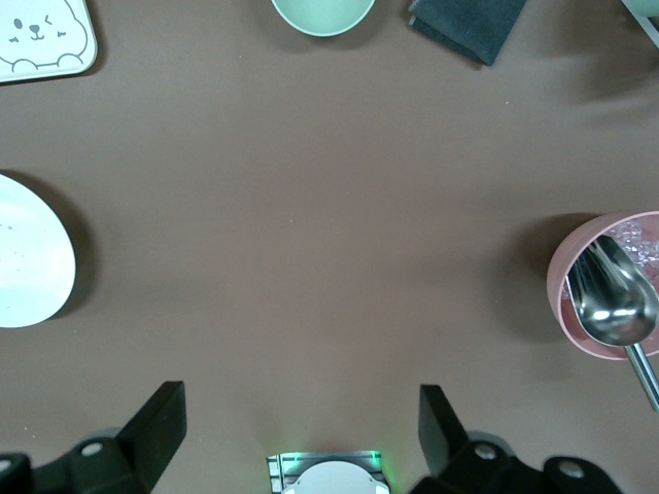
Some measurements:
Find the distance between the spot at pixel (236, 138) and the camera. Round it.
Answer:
51 centimeters
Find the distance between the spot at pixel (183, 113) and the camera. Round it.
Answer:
50 centimeters
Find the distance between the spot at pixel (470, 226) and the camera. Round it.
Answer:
54 centimeters
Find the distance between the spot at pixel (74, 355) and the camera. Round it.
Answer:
61 centimeters
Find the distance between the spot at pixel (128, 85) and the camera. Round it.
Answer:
49 centimeters
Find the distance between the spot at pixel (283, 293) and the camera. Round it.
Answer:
58 centimeters
